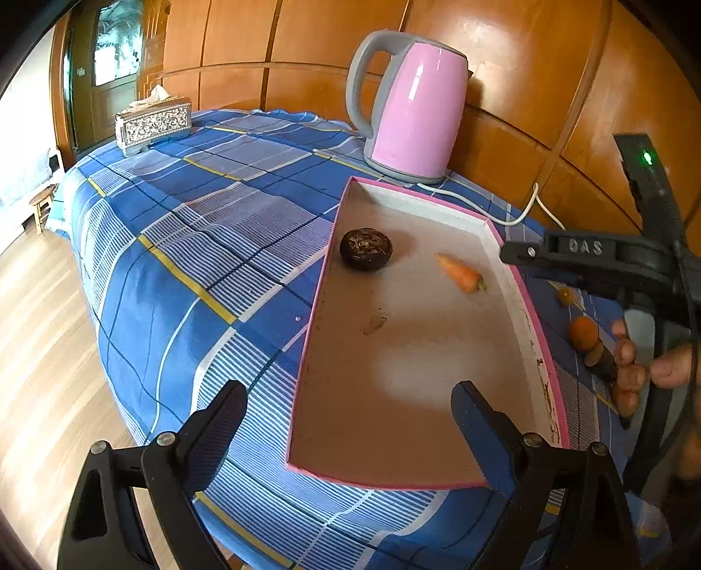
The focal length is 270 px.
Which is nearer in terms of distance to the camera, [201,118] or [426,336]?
[426,336]

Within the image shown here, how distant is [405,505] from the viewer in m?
0.125

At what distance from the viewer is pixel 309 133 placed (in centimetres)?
47.5

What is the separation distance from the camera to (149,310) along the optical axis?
0.175 metres

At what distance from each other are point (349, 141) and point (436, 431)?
51.4 centimetres

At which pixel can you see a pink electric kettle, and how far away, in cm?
[414, 105], 29.4 cm

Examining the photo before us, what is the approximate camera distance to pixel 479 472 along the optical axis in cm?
13.0

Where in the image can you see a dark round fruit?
(366, 249)

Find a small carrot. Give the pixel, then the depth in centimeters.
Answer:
[461,273], 23.1 centimeters

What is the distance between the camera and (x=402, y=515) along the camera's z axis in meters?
0.123

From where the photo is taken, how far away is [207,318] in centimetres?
17.0

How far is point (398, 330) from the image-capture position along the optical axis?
19.1cm

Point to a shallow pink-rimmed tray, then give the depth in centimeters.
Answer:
(543, 351), 17.5 centimeters

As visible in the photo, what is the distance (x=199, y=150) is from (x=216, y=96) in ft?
1.818

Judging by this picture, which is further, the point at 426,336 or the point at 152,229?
the point at 152,229

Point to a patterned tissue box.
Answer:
(154, 125)

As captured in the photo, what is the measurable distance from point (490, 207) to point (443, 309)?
1.015 feet

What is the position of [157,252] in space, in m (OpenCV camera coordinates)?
(-0.171, -0.047, 0.195)

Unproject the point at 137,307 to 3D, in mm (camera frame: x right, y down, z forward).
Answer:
(-179, 1, 178)

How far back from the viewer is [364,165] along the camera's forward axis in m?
0.385

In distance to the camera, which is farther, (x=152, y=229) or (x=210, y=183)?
(x=210, y=183)

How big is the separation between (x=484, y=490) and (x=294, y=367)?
0.485 ft
